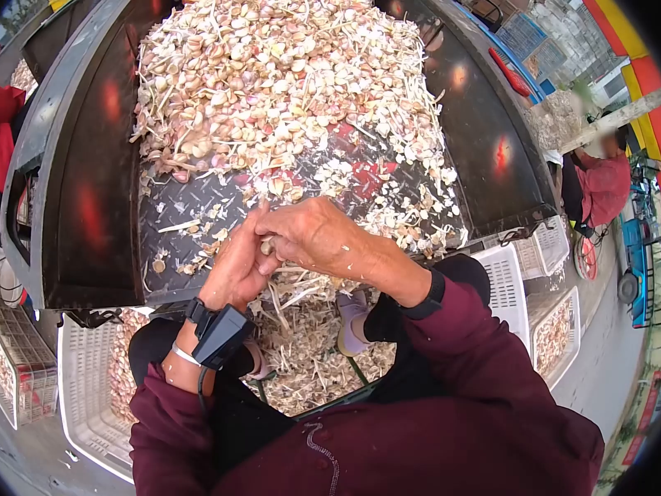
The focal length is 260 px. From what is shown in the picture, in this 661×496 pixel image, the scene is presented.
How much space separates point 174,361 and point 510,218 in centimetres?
57.2

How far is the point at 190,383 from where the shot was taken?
0.217 m

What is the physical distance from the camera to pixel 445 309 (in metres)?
0.248

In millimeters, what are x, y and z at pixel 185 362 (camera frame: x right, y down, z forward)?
(-157, 128, 226)

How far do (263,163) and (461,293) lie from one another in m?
0.370

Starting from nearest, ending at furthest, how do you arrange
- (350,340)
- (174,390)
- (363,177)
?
1. (174,390)
2. (363,177)
3. (350,340)

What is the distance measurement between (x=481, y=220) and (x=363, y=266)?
37.4 cm

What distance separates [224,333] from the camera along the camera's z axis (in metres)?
0.219

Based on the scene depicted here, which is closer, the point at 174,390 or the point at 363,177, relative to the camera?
the point at 174,390

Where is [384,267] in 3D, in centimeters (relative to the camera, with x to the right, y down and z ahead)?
(5.4, 2.0, 24.7)

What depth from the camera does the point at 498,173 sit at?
0.397 m

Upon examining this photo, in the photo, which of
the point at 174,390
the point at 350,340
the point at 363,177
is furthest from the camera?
the point at 350,340

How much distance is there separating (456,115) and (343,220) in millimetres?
428

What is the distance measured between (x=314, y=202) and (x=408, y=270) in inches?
4.61

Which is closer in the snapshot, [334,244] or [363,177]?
[334,244]

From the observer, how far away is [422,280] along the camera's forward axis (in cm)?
25.9

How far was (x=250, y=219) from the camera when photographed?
0.945 ft

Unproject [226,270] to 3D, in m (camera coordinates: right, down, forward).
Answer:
(-0.113, 0.025, 0.261)

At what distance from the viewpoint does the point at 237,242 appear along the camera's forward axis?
0.272 metres

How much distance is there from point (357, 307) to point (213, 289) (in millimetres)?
515

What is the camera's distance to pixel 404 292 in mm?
252

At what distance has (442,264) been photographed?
355 mm
